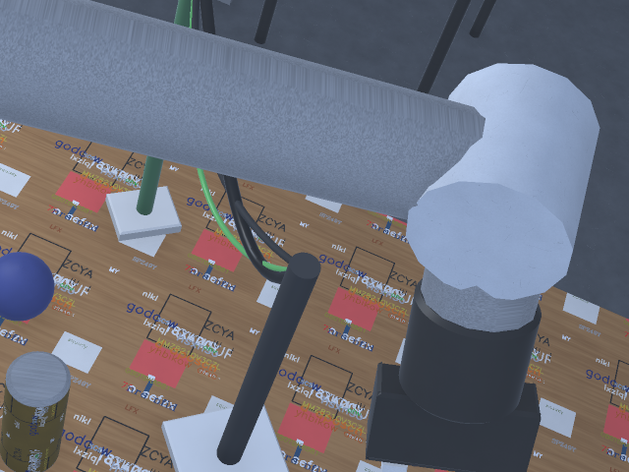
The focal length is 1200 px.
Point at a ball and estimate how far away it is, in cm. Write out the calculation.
Pixel: (24, 286)
Edge pixels: (27, 253), (27, 320)
Span in pixels = 320 - 253 = 67 px
Real span: about 6.4 cm
Distance = focal length * real span / span in pixels = 1200 * 6.4 / 67 = 114.6 cm
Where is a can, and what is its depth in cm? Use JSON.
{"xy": [33, 411], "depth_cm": 98.6}
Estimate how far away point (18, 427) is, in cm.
101.2
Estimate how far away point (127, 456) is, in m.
1.11
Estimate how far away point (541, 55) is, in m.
2.86
